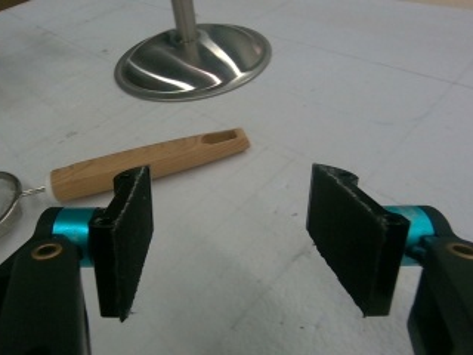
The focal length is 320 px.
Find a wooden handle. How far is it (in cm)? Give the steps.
Position in the image: (83, 179)
Edge pixels: (51, 187), (245, 137)
Size in the image = sqrt((245 - 51)**2 + (187 - 137)**2) = 200 px
Actual size ~ 11.7 cm
Depth = focal length * actual size / size in the image = 320 * 11.7 / 200 = 18.7 cm
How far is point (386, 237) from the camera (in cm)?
6.5
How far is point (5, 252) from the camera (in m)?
0.18
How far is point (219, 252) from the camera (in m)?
0.16
